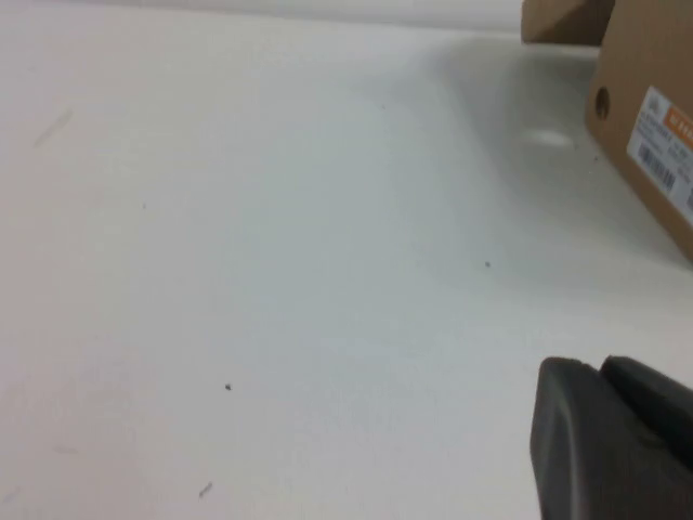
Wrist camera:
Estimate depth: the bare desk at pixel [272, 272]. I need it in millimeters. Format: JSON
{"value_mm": 349}

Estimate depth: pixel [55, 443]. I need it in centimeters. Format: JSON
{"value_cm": 25.3}

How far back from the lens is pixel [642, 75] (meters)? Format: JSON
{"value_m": 0.446}

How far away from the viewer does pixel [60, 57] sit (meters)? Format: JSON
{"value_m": 0.553}

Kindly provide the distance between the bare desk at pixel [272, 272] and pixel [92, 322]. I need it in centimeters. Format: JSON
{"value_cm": 9.2}

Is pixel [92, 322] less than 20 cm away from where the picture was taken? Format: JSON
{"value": false}

